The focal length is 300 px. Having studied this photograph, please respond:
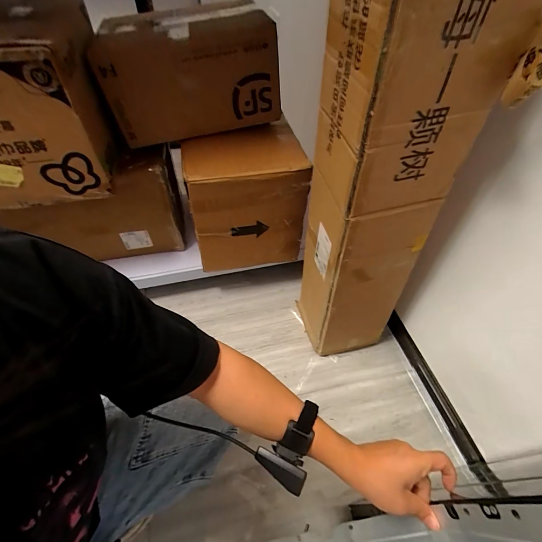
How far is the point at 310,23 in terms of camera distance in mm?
557

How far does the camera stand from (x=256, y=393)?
15.15 inches

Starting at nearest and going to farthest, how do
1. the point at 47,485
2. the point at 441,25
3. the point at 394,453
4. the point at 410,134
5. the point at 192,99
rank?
the point at 47,485 < the point at 441,25 < the point at 394,453 < the point at 410,134 < the point at 192,99

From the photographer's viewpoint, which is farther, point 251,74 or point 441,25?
point 251,74

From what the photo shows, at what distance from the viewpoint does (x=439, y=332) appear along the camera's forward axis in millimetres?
815

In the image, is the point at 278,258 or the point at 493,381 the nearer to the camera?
the point at 493,381

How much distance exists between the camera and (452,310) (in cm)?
78.8

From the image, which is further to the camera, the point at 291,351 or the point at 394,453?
the point at 291,351

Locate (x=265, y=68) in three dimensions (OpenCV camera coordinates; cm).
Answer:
(-1.3, -45.6, 67.9)

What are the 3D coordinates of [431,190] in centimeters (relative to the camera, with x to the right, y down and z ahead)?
(27.3, -13.7, 51.3)

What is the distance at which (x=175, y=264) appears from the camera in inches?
38.01

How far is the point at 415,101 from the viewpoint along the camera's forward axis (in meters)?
0.382

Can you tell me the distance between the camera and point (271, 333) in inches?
38.16

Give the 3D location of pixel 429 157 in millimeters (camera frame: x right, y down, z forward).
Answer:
(242, -173, 462)

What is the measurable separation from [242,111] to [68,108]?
1.228ft

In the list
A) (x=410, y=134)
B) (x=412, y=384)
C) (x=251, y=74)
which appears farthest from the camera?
(x=412, y=384)

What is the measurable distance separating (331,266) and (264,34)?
0.515 meters

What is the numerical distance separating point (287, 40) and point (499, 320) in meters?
0.819

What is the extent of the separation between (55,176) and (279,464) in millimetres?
686

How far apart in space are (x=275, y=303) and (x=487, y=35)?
2.729 ft

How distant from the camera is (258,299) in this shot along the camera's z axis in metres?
1.055

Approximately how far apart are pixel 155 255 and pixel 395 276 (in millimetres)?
718

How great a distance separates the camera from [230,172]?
0.703 m
